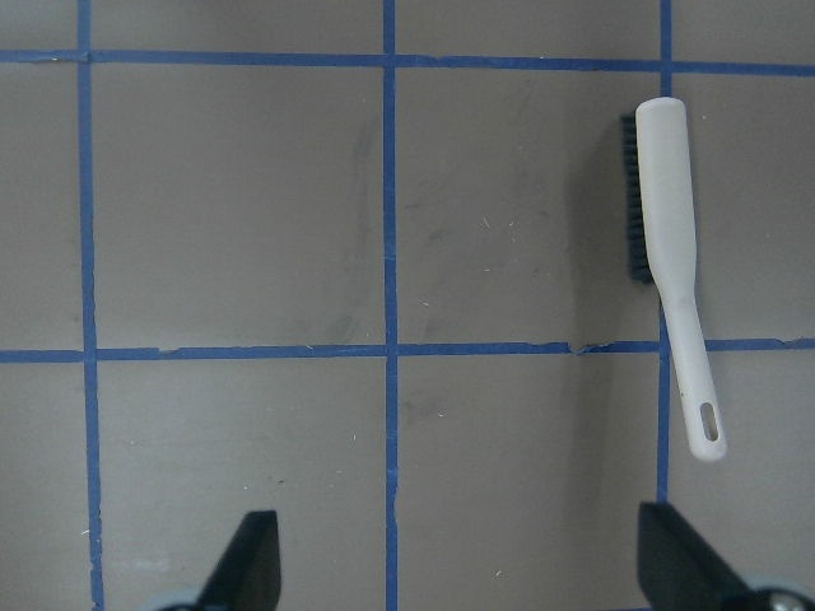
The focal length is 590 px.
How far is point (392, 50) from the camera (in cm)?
48.3
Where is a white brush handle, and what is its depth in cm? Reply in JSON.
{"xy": [664, 153], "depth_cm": 45.4}
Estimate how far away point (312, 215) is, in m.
0.485
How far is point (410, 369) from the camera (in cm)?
49.7
